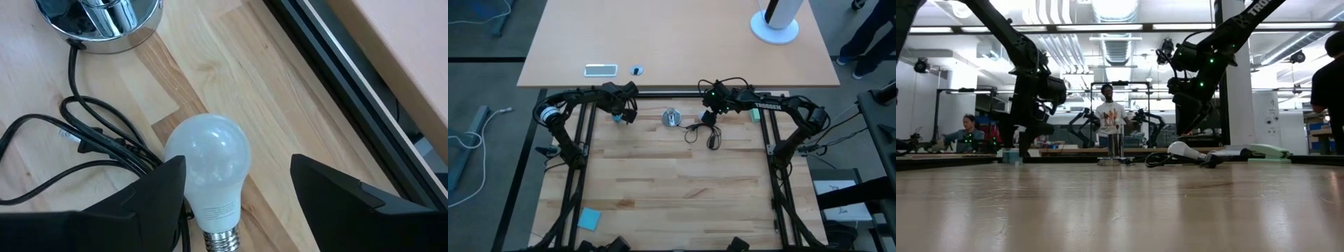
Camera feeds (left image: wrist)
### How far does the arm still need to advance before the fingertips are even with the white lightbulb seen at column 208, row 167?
0.9 inches

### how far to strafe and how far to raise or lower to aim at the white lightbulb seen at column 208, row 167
left by 0.7 inches and down by 0.6 inches

